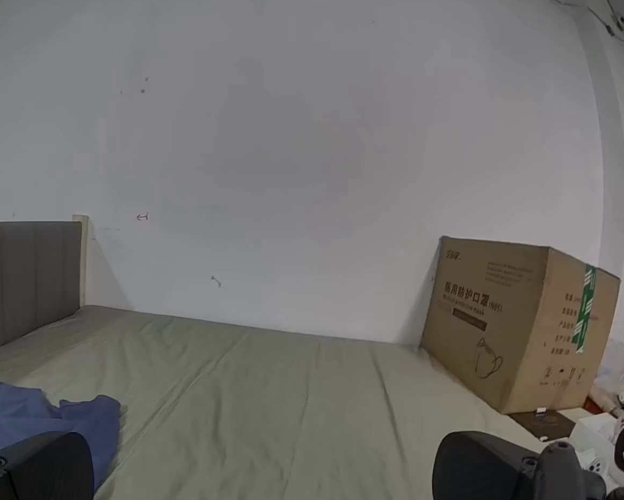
Q: Is point 325,251 more in the foreground than point 166,330?
A: no
Q: i need the depth for point 77,464
A: 4.8 centimetres
Q: Depth reading at point 6,256?
A: 56.2 centimetres
Q: Do you think point 144,252 or point 259,353 is closer to the camera?
A: point 259,353
Q: Depth reading at point 164,91?
A: 108.1 centimetres
